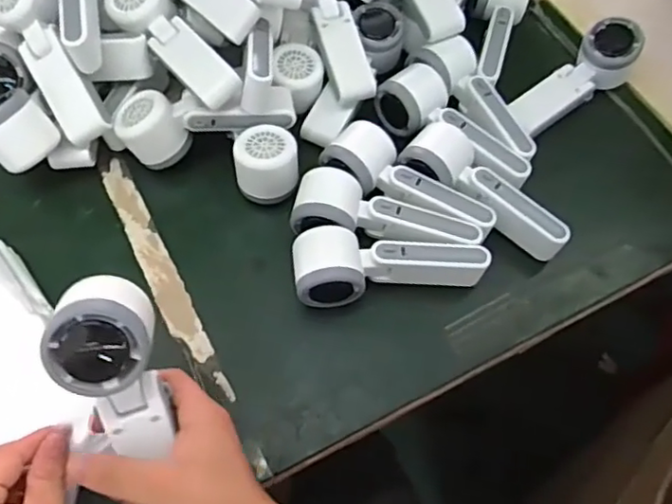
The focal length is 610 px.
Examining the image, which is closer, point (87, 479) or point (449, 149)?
point (87, 479)

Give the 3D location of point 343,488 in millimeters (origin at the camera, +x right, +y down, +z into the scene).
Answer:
(8, 260, 665)

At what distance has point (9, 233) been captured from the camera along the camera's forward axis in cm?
55.9

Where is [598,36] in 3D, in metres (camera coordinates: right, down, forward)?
(0.270, -0.222, 0.635)

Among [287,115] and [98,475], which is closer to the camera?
[98,475]

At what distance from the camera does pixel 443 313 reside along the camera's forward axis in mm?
545

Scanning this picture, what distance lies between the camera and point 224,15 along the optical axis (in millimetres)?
562

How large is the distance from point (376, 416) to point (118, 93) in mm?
396

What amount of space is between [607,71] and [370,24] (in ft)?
0.845

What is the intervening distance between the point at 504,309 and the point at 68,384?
0.366 meters

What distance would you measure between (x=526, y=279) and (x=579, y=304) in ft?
0.166

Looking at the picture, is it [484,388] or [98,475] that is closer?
[98,475]

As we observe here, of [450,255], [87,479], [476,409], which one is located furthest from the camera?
[476,409]

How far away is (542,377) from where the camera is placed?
132.9 cm

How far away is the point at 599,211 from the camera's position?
635 millimetres

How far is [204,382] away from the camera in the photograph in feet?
1.654

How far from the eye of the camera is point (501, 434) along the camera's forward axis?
1324 mm

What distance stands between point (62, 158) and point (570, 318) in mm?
489

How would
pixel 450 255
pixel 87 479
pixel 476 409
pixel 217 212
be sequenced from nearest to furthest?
pixel 87 479 → pixel 450 255 → pixel 217 212 → pixel 476 409

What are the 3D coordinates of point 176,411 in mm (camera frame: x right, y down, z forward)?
(-100, 100, 379)

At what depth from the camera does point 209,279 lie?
55.0 centimetres

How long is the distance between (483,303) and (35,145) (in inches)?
16.71

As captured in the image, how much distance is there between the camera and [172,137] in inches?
22.48
